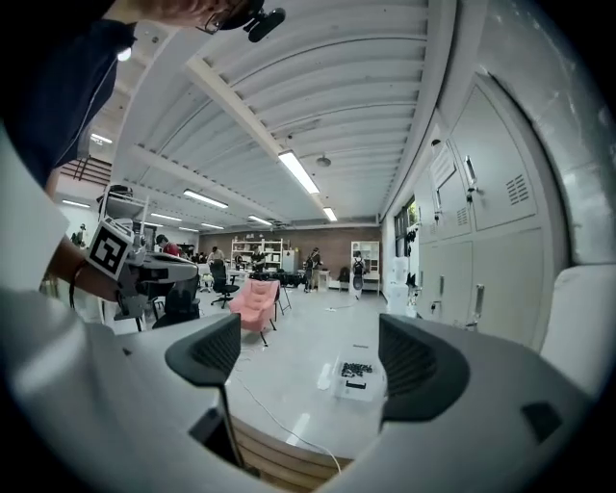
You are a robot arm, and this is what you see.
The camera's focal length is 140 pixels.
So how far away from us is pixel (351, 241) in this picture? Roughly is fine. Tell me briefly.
4.9 metres, roughly.
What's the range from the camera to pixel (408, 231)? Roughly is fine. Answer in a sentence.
It's about 3.0 metres away.
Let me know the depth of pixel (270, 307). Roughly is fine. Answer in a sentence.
It's roughly 2.0 metres from the lens.
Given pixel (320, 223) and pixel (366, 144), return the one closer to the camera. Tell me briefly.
Should be pixel (366, 144).
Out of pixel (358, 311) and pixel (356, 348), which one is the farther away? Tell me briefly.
Probably pixel (358, 311).
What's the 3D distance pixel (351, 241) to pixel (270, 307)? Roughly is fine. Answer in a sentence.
I get 3.7 metres.
